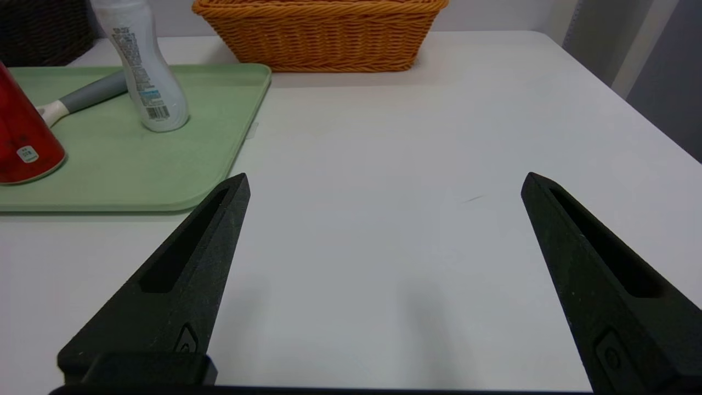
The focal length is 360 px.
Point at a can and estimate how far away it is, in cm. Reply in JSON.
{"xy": [22, 143], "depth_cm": 28.1}
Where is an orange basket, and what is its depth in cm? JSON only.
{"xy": [321, 35], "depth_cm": 41.5}
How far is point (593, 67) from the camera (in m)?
0.610
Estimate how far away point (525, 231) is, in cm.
24.5
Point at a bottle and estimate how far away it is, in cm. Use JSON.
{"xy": [145, 66], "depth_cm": 31.3}
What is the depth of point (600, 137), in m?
0.332
